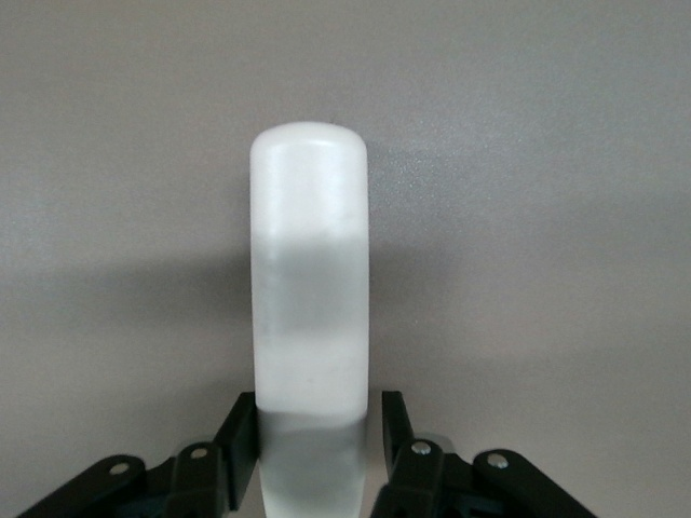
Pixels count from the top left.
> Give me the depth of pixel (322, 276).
roughly 13.0 centimeters
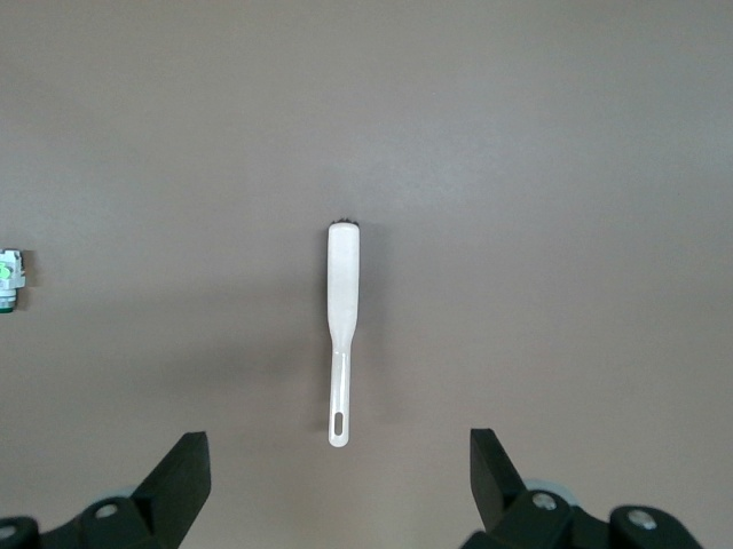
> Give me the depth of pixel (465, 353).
roughly 62.0 centimeters
